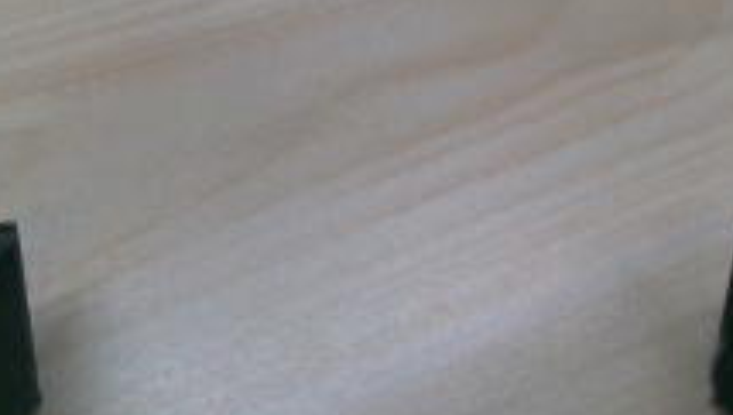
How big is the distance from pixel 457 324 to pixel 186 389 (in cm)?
4.8

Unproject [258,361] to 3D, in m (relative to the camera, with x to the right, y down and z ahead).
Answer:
(-0.019, 0.027, 0.127)

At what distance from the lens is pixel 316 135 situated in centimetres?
14.9

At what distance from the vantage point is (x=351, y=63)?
0.157 metres

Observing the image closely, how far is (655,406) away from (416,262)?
47 mm

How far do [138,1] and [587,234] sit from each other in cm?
10.7

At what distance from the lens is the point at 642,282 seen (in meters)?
0.140

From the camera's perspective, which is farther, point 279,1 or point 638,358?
point 279,1

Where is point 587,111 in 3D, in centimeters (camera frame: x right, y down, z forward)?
(4.5, -2.0, 15.6)

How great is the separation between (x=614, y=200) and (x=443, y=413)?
5.4 cm

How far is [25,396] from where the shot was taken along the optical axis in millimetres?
88

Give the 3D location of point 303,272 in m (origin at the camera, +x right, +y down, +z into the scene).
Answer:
(-0.012, 0.012, 0.136)

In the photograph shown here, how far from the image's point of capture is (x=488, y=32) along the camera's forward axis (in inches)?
6.46

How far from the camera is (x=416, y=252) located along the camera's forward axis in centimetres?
13.9

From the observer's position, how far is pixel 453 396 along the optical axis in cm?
12.8

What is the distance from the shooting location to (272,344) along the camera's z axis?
12.9 cm

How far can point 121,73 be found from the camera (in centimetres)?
15.2

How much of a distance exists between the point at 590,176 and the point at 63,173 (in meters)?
0.103

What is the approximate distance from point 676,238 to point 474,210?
38 mm
